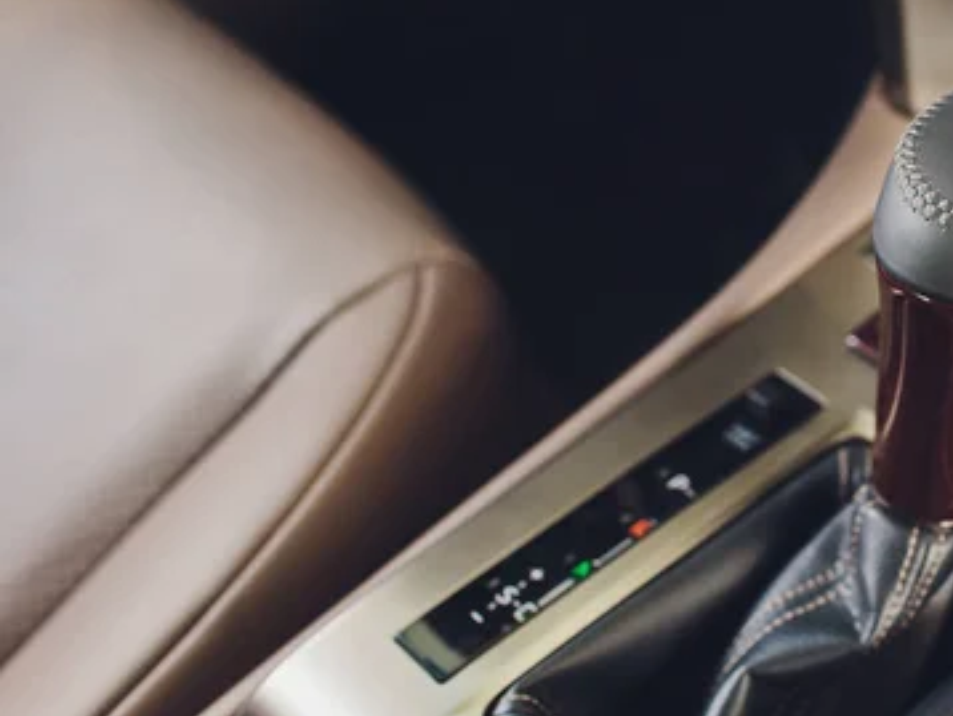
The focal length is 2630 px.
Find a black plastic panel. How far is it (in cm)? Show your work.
Position in the image: (605, 525)
Edge pixels: (419, 658), (802, 392)
Size in the image = √((802 - 419)² + (658 - 392)²) = 466 px
Physical size ≈ 12.9 cm
Depth = focal length × physical size / size in the image = 2630 × 12.9 / 466 = 72.8 cm
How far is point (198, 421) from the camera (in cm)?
79.1
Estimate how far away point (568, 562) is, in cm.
72.3
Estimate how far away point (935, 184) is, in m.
0.595
